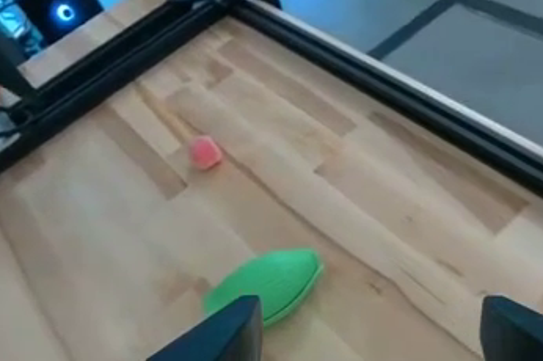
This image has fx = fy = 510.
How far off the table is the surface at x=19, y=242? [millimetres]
0
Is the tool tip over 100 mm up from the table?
yes
